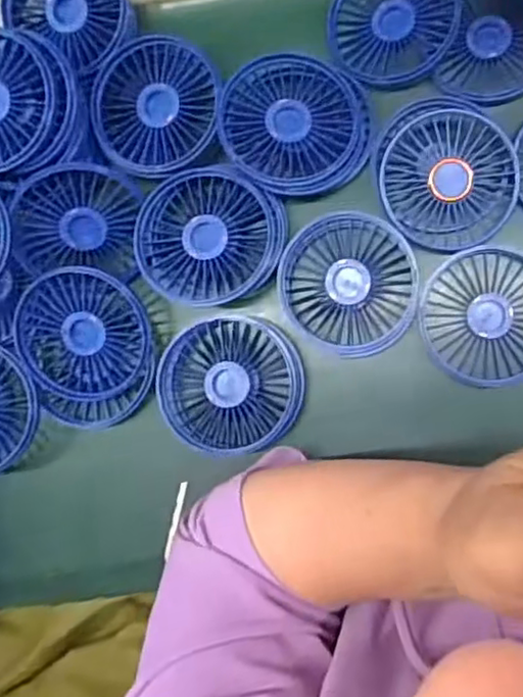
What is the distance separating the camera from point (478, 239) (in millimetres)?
393

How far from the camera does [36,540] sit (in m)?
0.486

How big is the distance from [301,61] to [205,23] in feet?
0.264

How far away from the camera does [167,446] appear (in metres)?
0.462

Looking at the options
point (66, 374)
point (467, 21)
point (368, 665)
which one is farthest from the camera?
point (66, 374)

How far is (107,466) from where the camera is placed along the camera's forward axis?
0.472m

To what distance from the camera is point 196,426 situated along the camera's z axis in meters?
0.439

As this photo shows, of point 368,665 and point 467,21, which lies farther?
point 467,21

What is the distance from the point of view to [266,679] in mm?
280

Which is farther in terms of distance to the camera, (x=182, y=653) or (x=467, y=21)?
(x=467, y=21)

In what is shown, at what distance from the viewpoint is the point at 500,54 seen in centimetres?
38.3

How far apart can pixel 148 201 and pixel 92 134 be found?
0.201 feet

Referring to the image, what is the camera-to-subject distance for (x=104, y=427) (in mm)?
469

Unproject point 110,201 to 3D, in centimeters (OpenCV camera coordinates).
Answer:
(-9.5, -9.9, 43.3)

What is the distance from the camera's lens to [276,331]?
428 millimetres

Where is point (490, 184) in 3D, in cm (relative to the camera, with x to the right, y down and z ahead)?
(14.7, -10.6, 38.9)

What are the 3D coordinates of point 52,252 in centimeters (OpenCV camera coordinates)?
(-13.3, -6.6, 44.4)

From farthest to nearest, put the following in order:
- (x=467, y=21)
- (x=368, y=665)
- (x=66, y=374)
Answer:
(x=66, y=374), (x=467, y=21), (x=368, y=665)

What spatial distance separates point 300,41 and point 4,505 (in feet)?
1.238

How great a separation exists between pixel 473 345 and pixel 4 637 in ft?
3.249

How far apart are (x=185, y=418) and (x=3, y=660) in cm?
87.7

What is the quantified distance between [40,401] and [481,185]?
32.5 centimetres

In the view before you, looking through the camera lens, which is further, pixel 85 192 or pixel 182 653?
pixel 85 192
